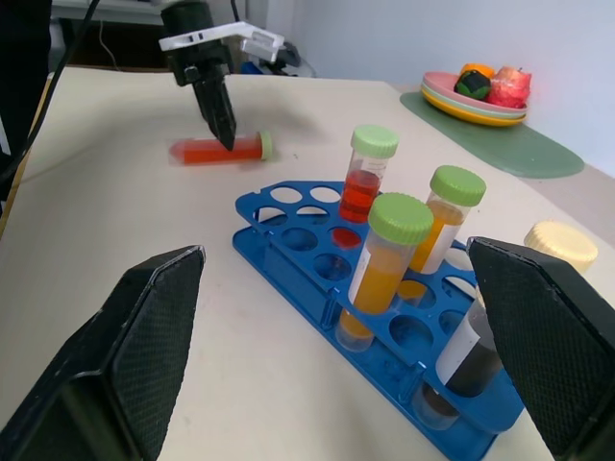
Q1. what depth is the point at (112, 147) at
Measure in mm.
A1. 416

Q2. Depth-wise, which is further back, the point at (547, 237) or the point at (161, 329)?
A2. point at (547, 237)

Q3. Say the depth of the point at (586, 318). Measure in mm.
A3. 62

